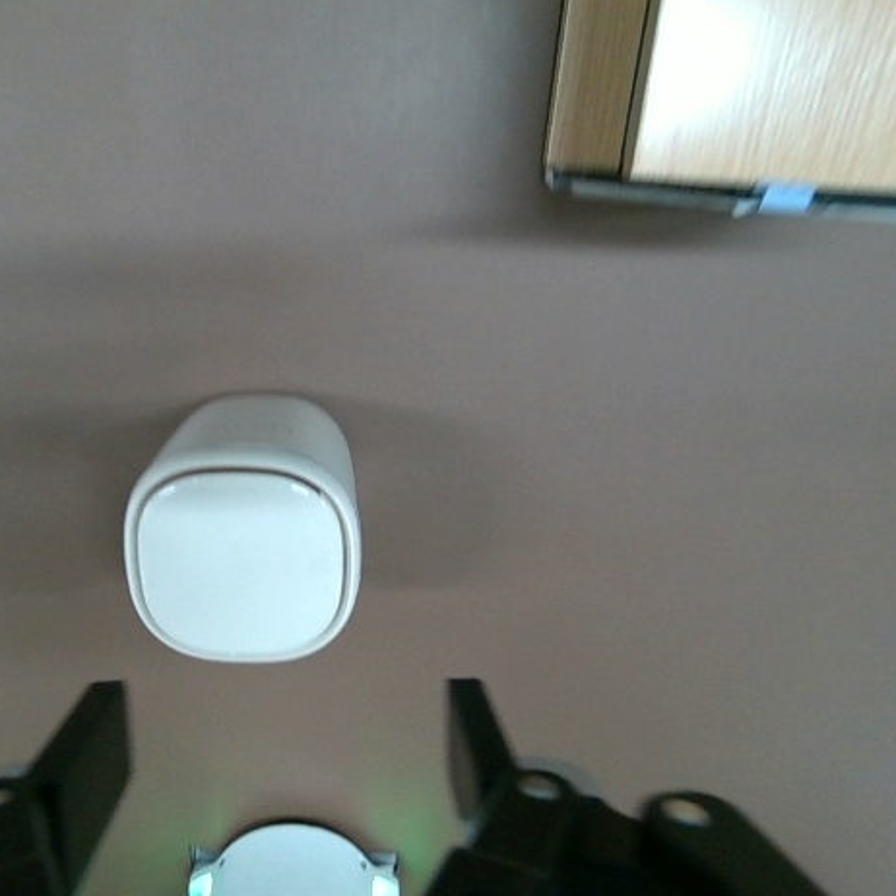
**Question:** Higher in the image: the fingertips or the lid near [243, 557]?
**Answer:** The lid near [243, 557]

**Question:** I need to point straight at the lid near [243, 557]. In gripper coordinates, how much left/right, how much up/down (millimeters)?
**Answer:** Left 46 millimeters, down 51 millimeters

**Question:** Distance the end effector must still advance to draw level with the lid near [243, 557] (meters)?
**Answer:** Around 0.259 meters

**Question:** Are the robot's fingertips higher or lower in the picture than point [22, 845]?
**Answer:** Higher

